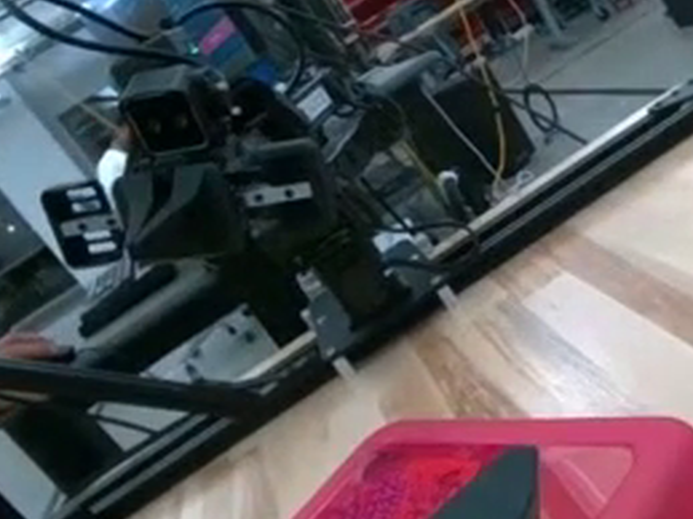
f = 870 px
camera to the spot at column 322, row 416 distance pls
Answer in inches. 25.7in
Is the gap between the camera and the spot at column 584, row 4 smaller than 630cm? yes
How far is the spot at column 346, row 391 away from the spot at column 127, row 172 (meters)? 0.220m
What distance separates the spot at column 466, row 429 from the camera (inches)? 15.5in
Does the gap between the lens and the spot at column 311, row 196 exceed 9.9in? yes
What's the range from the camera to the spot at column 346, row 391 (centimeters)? 66.9cm
